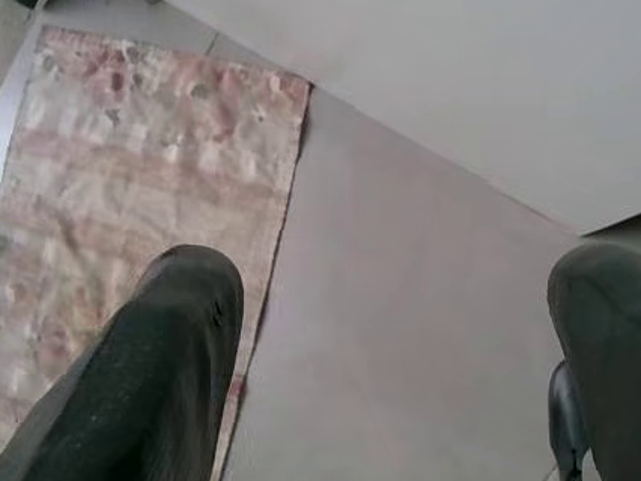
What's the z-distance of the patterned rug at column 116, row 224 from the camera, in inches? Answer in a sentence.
Relative to the camera, the patterned rug at column 116, row 224 sits at a depth of 30.4 inches.
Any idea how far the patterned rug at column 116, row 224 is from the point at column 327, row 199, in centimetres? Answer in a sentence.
The estimated distance from the point at column 327, row 199 to the patterned rug at column 116, row 224 is 27.2 centimetres.
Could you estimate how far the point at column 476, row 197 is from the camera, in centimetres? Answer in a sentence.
The z-distance from the camera to the point at column 476, row 197 is 64.4 centimetres.
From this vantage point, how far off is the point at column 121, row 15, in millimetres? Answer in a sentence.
From the lens, the point at column 121, row 15 is about 789 millimetres away.
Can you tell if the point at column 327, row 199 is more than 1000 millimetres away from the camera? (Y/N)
N
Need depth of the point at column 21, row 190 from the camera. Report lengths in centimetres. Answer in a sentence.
The point at column 21, row 190 lies at roughly 81.5 centimetres from the camera.
